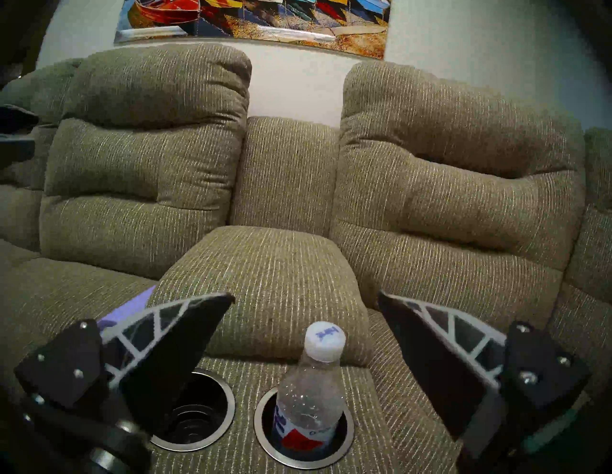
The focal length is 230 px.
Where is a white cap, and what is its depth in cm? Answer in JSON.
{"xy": [324, 341], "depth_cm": 18.5}
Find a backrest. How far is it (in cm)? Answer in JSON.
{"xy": [145, 152], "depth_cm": 53.9}
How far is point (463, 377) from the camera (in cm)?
5.9
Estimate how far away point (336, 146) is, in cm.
70.4
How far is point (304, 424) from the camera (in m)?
0.187
